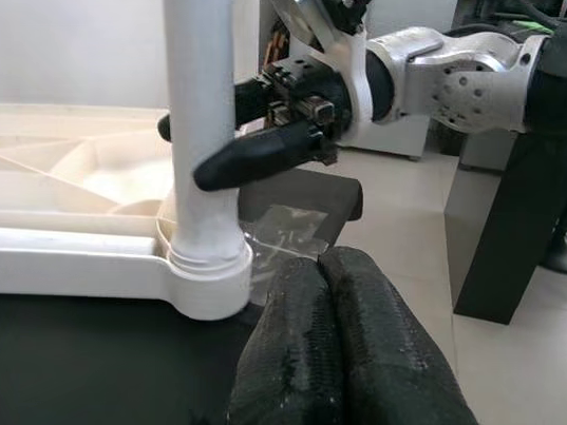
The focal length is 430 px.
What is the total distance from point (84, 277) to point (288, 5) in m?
0.234

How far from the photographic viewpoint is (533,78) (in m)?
0.249

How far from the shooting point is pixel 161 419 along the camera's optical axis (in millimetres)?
246

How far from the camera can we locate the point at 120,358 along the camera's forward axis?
28.1 centimetres

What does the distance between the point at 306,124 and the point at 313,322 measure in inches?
8.01

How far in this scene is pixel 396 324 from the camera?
6.5 cm

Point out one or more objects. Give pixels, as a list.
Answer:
- dark cabinet [511,213]

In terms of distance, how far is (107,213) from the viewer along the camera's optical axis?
1.179 ft

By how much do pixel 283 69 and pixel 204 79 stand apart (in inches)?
2.36

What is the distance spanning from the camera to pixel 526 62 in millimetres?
252

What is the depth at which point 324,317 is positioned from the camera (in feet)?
0.231

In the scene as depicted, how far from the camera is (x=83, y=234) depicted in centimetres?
32.5

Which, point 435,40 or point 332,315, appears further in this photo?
point 435,40

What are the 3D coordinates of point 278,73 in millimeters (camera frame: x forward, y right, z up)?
(279, -3, 89)

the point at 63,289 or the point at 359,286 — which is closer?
the point at 359,286

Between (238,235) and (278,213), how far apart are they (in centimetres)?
18.4

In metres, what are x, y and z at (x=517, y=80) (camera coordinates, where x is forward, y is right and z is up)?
(0.253, 0.139, 0.078)
